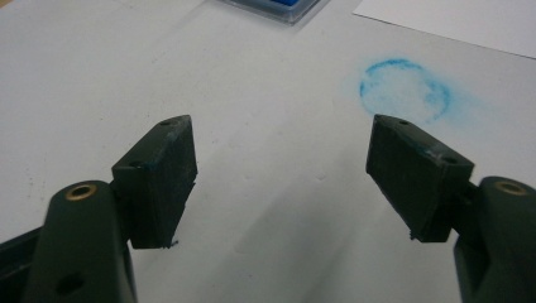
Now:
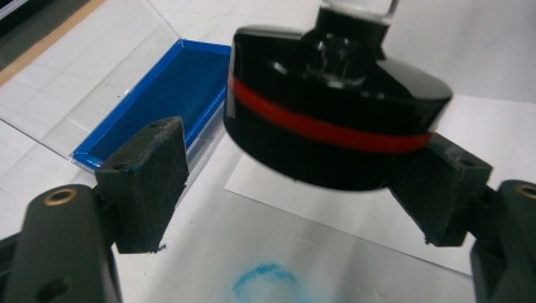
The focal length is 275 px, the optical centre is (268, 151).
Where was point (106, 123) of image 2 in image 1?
out of view
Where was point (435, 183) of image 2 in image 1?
on the gripper
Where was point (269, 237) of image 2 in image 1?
[397, 44]
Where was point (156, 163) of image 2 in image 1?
on the gripper
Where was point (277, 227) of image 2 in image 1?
[404, 38]
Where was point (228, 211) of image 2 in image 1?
[357, 27]
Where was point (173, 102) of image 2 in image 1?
out of view
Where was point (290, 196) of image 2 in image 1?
[416, 20]
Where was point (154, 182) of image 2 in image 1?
on the gripper
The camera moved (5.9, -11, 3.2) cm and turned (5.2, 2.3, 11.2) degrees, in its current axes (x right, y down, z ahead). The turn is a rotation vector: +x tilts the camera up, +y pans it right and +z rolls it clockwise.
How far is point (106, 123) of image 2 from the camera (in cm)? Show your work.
Match in image 1: out of view, so can't triangulate
Depth ≈ 20.4 cm
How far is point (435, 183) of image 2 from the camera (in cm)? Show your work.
Match in image 1: it moves with the camera, so can't triangulate
Depth ≈ 6.5 cm
